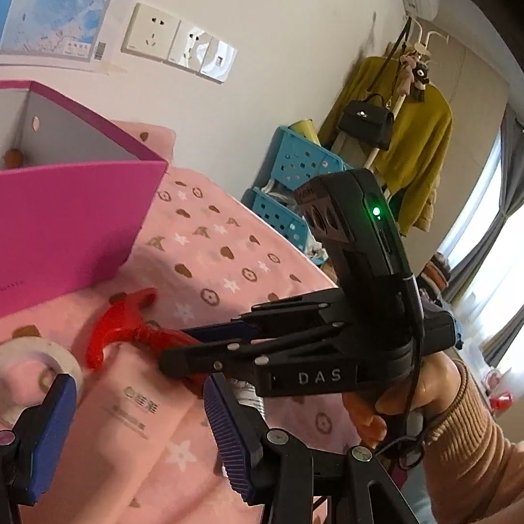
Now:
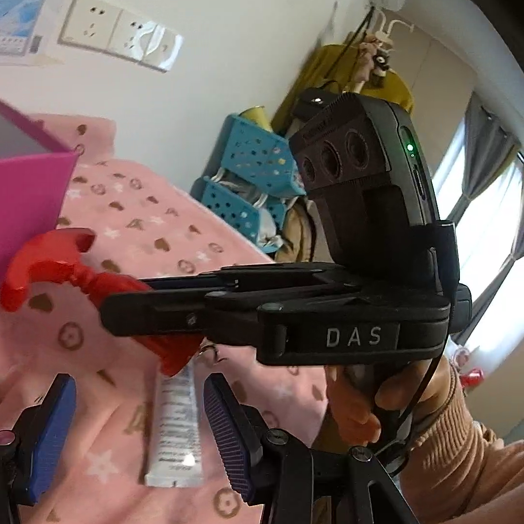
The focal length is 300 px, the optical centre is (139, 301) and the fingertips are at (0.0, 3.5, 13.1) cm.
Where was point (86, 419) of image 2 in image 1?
[168, 410]
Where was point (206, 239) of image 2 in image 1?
[265, 249]
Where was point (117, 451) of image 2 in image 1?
[194, 441]
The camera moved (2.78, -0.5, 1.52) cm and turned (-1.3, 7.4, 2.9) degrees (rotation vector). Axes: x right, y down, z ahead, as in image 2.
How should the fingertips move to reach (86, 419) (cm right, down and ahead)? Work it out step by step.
Same point in image 1: (168, 410)
Lens distortion: too large to triangulate
Estimated depth: about 16.0 cm
Right of the camera: about -3.0 cm
Down from the camera: about 6.7 cm
From the fingertips = (right, down, depth) - fingertips = (-3.0, 6.7, 16.0) - (0.0, 3.5, 13.1) = (-3.0, 3.2, 2.9) cm
Would the fingertips close on that exact spot? no
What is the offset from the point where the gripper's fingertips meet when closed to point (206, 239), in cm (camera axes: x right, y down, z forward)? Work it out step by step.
Same point in image 1: (265, 249)
Lens distortion: too large to triangulate
Estimated depth: about 36.0 cm
Right of the camera: about 8.3 cm
Down from the camera: about -7.6 cm
From the fingertips = (right, down, depth) - fingertips = (8.3, -7.6, 36.0) - (0.0, 3.5, 13.1) = (8.3, -11.1, 22.9) cm
Would the fingertips close on that exact spot? no
